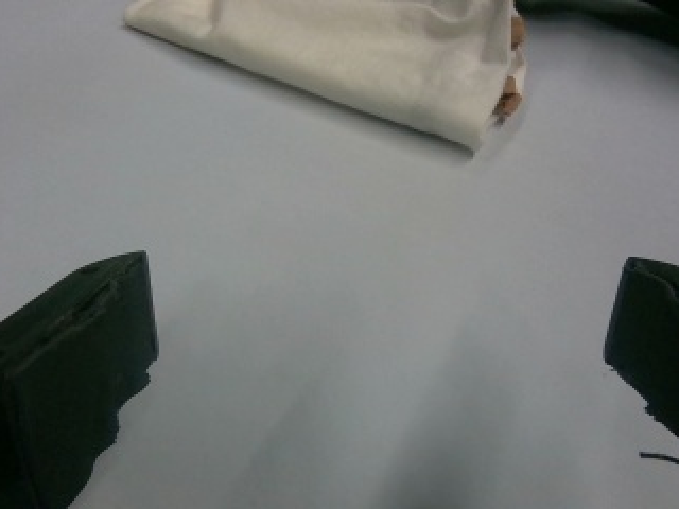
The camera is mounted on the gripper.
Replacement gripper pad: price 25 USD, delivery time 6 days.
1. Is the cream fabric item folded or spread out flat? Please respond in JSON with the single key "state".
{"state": "folded"}
2. Distance of pixel (293, 490) from the lens? [cm]
The depth is 12.0 cm.
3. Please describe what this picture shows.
The picture shows a pale, smooth surface viewed between worn, dark gripper fingers, with a cream fabric item that has brown pieces at one end lying near the top.
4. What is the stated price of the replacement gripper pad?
25 USD
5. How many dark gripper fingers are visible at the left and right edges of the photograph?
Two gripper fingers
6. Determine the additional camera distance of pixel (242, 261) over pixel (391, 378). [cm]
The gap is 2.5 cm.
